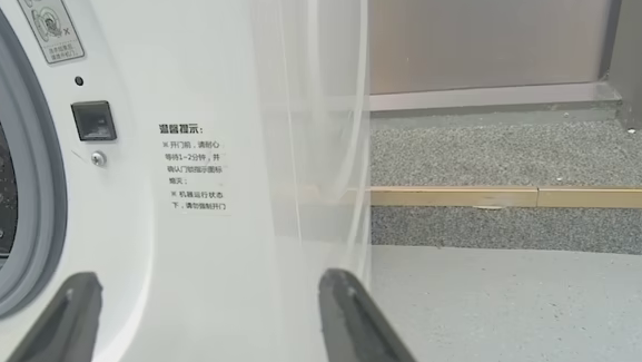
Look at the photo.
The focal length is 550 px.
Is the spot at (576, 305) in excess of 1900 mm from the lens?
no
what is distance between the spot at (431, 51) and the spot at (560, 12)
Give it in millimetres. Tell me briefly.
That's roughly 244 mm.
What's the depth of the spot at (560, 12) in this frame (millimetres)? Tell me briefly.
Roughly 1184 mm from the viewpoint.
depth from camera for the spot at (60, 50)
Give it in millimetres. Tell me briefly.
Roughly 275 mm from the viewpoint.
please estimate depth for the spot at (98, 36)
Give it in millimetres. Tell me briefly.
Its depth is about 268 mm.
Give the depth of the spot at (443, 15) relative to the camera. Give it in millimetres. Tell me briefly.
The spot at (443, 15) sits about 1201 mm away.
